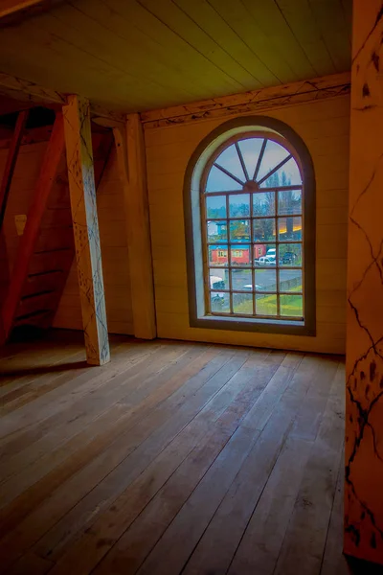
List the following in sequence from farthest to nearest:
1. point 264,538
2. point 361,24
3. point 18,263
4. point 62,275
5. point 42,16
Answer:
point 62,275 → point 18,263 → point 42,16 → point 264,538 → point 361,24

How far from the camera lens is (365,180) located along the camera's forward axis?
4.11 ft

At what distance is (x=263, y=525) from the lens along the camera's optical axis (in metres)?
1.62

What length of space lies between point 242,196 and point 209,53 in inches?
58.5

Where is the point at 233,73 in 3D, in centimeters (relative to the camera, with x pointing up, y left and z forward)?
(161, -31, 297)

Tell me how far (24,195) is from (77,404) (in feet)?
10.0

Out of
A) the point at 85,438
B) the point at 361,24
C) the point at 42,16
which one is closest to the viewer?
the point at 361,24

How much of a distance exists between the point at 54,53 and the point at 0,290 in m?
3.47

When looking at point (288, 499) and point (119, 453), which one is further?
point (119, 453)

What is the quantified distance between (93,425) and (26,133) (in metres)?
3.63

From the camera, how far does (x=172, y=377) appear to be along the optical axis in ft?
10.6

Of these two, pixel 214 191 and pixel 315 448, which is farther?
pixel 214 191

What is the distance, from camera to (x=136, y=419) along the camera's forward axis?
256 cm

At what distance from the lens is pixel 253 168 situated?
3.76m

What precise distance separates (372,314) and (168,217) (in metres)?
3.00

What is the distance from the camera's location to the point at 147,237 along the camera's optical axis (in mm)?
4176

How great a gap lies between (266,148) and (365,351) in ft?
9.22

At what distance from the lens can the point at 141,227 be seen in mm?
4105

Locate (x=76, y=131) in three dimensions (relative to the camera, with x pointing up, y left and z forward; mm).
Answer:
(1303, 966, 3305)

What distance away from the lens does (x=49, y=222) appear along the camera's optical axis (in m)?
4.33

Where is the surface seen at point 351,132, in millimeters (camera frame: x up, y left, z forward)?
(490, -509, 1251)

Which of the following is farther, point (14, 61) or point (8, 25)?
point (14, 61)

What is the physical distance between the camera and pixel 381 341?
1.30 meters
